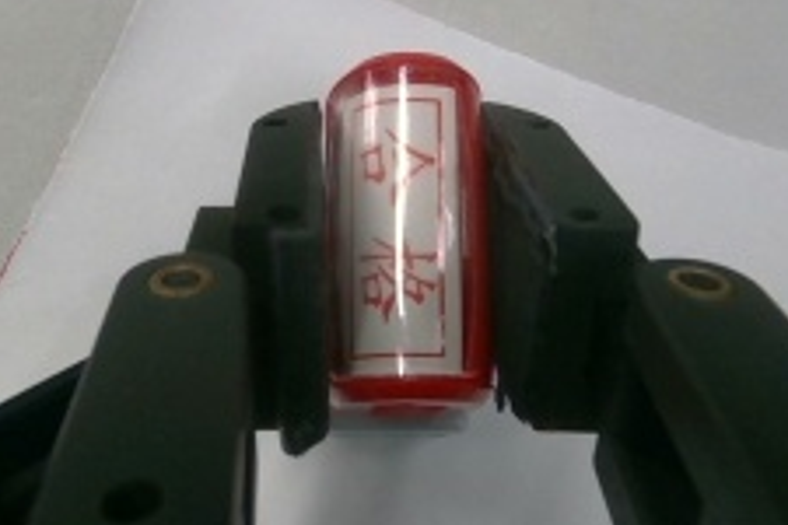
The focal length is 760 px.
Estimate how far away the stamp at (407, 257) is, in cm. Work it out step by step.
Actual size ≈ 4.9 cm
Edges: (402, 53), (411, 410)
Apparent size = √((411 - 402)² + (410 - 53)²) = 357 px
Distance = focal length × actual size / apparent size = 760 × 4.9 / 357 = 10.4 cm
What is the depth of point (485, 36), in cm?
15.0
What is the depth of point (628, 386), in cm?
8.0
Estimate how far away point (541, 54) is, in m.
0.15
